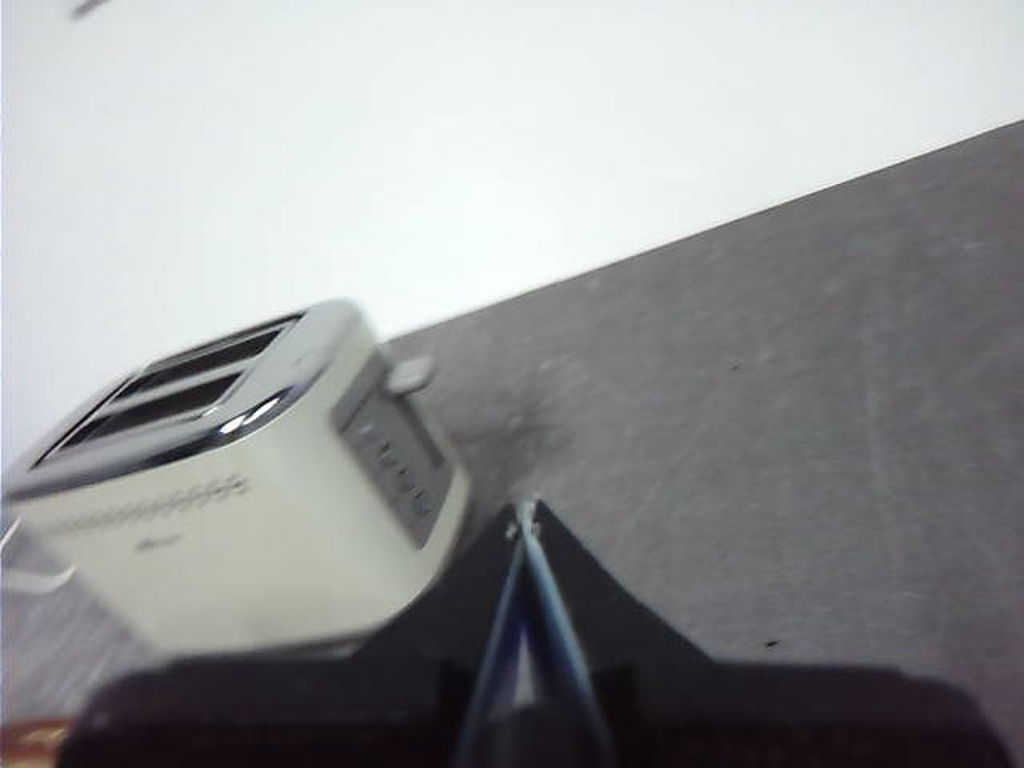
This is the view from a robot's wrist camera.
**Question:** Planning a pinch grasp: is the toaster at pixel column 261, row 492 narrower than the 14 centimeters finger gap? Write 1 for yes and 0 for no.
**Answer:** 0

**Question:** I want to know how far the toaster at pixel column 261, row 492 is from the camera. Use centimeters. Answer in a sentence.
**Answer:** I'd estimate 38 centimeters.

